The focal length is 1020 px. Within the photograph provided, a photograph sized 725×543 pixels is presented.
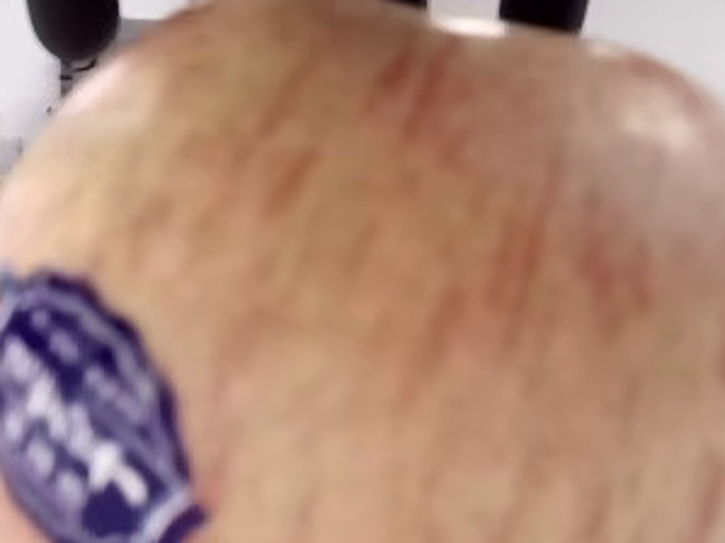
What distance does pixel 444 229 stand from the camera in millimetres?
68

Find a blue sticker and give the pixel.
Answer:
(90,435)

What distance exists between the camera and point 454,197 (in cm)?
6.9

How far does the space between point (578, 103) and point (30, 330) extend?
0.147 ft

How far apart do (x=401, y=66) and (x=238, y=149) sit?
0.014 m

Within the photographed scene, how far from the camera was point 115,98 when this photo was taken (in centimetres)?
7.9

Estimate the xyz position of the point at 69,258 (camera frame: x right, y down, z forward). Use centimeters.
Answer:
(-2.2, -0.1, 7.3)

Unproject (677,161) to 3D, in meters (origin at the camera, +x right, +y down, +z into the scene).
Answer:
(0.024, -0.009, 0.076)

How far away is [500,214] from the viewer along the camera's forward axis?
6.9cm

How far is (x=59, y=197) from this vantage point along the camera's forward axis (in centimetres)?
7.6

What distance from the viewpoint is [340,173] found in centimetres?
6.9

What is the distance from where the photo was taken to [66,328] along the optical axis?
7.2cm

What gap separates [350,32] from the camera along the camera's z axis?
0.077 m
